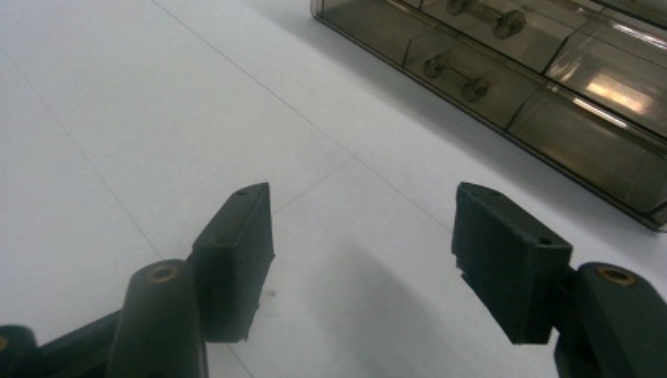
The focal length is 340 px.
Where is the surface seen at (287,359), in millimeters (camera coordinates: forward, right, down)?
(111, -15, 56)

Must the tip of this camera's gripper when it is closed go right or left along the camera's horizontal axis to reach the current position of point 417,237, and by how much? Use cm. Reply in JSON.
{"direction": "right", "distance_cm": 2.7}

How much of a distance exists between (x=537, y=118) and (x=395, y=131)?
69mm

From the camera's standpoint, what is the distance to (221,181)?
0.150 m

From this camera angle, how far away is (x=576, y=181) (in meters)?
0.170

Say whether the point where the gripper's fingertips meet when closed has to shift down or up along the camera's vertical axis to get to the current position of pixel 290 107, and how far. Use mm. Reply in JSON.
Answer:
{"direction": "up", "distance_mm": 50}

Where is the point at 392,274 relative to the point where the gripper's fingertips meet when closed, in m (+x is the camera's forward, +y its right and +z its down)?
(0.020, 0.014, 0.027)

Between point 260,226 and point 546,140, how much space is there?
15.4cm

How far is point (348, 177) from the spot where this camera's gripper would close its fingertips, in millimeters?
48

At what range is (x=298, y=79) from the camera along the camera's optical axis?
199 mm

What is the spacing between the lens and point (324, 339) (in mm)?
116

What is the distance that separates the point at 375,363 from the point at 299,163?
0.295 ft

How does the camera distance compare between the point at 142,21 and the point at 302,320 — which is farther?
the point at 142,21

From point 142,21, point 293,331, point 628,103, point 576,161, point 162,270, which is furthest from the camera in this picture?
point 142,21

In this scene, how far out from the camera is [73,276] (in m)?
0.119

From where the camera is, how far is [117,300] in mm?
117

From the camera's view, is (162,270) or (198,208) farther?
(198,208)

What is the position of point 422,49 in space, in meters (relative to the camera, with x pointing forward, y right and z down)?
(0.193, 0.051, -0.079)

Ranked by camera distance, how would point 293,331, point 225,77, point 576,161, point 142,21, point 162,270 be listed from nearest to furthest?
point 162,270
point 293,331
point 576,161
point 225,77
point 142,21

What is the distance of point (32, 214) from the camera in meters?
0.132

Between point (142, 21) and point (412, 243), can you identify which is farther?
point (142, 21)

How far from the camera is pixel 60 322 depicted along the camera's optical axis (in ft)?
0.364

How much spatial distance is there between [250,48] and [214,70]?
0.101 feet

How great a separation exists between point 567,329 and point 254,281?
65mm

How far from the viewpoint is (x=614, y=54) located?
0.446 feet

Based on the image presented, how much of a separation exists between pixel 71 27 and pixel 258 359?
0.229 m

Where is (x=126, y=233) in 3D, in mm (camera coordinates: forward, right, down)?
(131, -79, 18)
